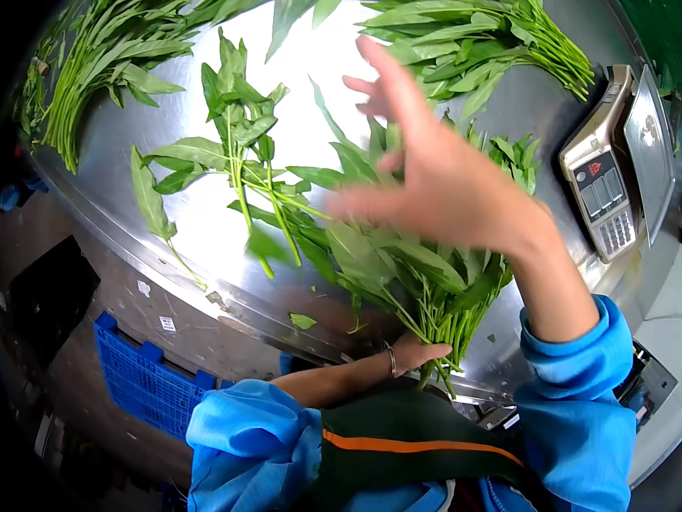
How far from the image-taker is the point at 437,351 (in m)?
0.36

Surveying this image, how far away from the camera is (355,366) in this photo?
0.34 metres

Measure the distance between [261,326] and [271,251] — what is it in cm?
23.2

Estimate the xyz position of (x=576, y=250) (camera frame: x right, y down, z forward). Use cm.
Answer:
(49.5, -1.0, 39.1)

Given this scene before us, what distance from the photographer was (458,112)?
28.4cm

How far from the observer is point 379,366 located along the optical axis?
13.76 inches

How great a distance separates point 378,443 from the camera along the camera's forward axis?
176 mm

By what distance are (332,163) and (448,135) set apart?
0.653 feet

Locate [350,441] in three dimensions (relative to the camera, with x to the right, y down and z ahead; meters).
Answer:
(0.002, 0.154, 0.179)

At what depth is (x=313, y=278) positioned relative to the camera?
36.5 cm

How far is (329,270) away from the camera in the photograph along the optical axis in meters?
0.36

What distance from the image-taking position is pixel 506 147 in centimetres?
28.9

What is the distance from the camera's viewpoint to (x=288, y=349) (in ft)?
1.26

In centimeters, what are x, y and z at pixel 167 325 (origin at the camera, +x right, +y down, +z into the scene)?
(-110.8, 43.3, 134.8)
